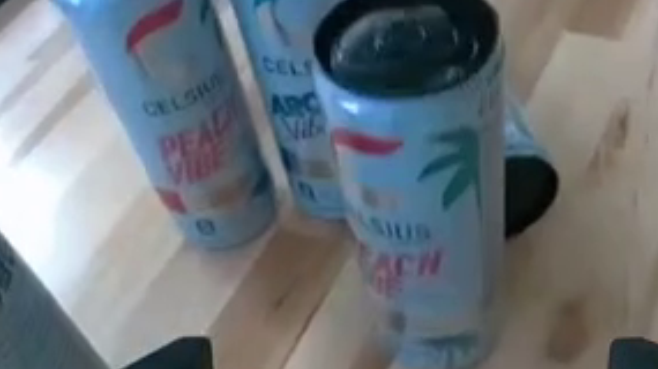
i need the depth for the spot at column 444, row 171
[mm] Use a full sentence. The depth of the spot at column 444, row 171 is 220 millimetres.
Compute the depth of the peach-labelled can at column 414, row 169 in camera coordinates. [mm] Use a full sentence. The picture puts the peach-labelled can at column 414, row 169 at a depth of 219 millimetres.
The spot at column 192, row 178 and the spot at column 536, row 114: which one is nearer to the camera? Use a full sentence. Between the spot at column 536, row 114 and the spot at column 192, row 178, the nearer to the camera turns out to be the spot at column 192, row 178.
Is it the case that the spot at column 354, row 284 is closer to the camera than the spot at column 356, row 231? Nope
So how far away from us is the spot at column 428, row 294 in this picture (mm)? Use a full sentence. The z-distance from the camera to the spot at column 428, row 294 is 265 millimetres.
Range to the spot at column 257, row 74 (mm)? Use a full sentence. The distance between the lens and the spot at column 257, row 74 is 323 millimetres.
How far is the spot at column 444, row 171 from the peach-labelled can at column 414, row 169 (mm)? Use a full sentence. The spot at column 444, row 171 and the peach-labelled can at column 414, row 169 sit about 9 millimetres from each other.
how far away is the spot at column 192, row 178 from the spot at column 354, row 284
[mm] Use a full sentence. Taking depth into account, the spot at column 354, row 284 and the spot at column 192, row 178 are 89 millimetres apart.
